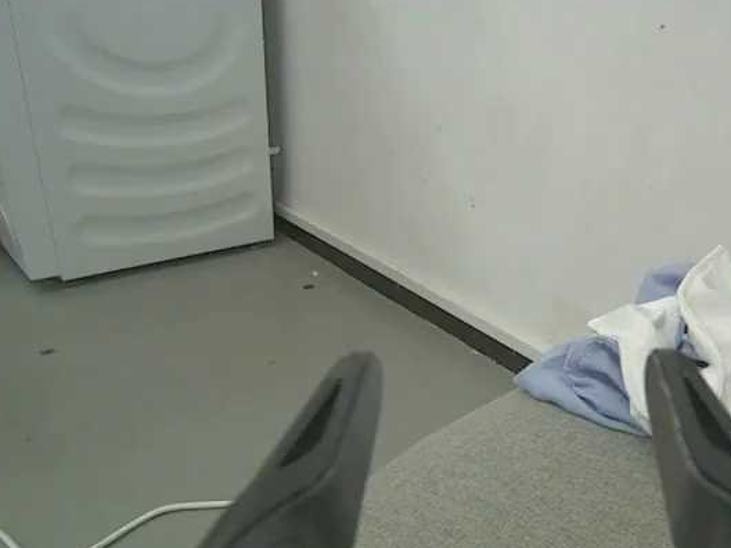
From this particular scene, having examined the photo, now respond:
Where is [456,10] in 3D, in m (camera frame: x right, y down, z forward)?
(0.136, -0.406, 1.051)

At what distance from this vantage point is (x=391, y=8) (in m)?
1.18

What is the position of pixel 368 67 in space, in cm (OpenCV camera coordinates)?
(0.7, -37.6, 128.1)

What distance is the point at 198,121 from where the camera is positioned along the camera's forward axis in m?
1.44

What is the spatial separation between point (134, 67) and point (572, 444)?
1179 mm

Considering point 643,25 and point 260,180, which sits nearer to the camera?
point 643,25

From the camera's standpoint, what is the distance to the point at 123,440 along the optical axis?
1015 millimetres

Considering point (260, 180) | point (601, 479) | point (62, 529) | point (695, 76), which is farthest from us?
point (260, 180)

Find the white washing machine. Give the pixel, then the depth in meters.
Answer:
(97, 26), 1.287 meters

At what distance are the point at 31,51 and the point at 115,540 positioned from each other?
0.82 meters

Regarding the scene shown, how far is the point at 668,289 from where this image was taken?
1.692 ft

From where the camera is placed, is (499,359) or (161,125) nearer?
(499,359)

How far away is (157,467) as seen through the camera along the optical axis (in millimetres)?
958

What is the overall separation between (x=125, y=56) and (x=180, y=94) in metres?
0.12

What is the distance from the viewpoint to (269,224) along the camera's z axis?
161.1 centimetres

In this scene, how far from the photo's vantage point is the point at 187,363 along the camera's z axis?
3.922 feet

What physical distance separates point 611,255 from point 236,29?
883mm

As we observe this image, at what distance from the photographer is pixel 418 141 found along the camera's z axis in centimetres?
121.9
